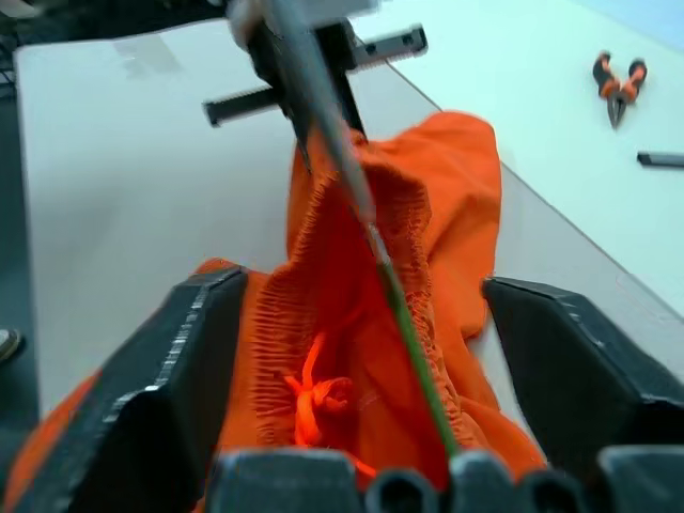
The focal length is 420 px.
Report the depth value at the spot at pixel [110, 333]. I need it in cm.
25.3 cm.
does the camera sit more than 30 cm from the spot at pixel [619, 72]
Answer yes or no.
Yes.
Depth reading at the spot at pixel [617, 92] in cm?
44.0 cm.
